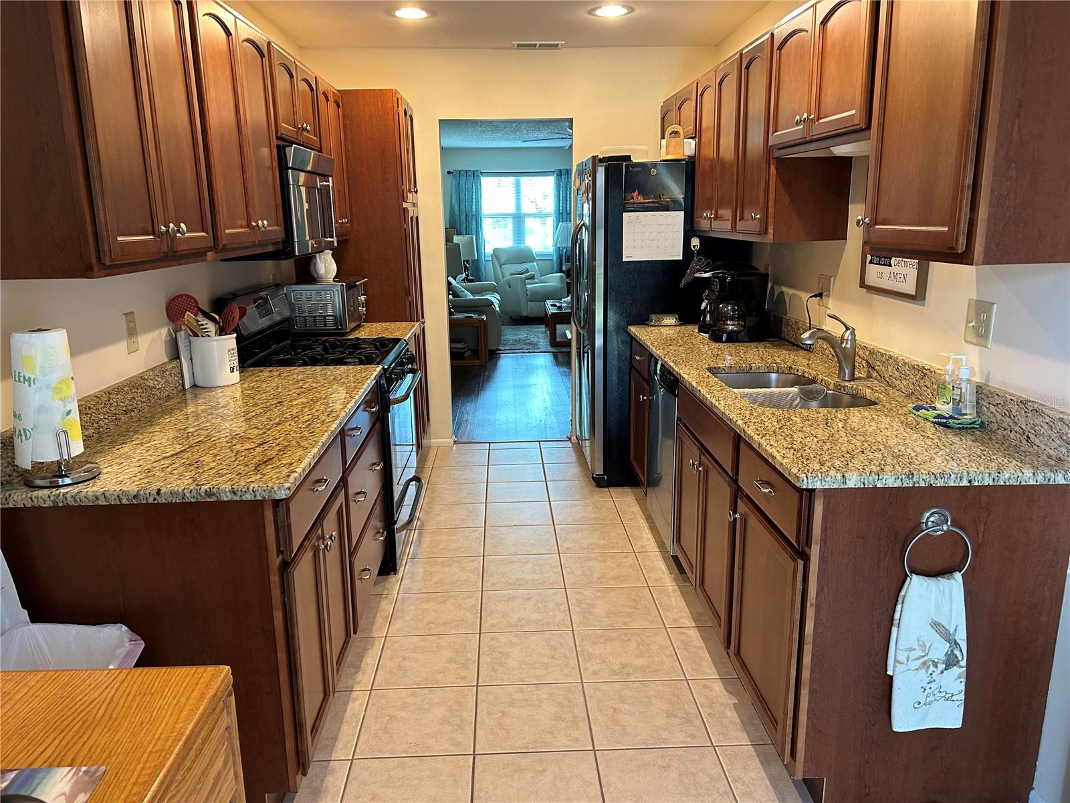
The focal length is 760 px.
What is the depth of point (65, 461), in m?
1.718
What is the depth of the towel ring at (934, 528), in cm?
172.4
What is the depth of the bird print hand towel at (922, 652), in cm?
174.9
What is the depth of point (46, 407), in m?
1.658
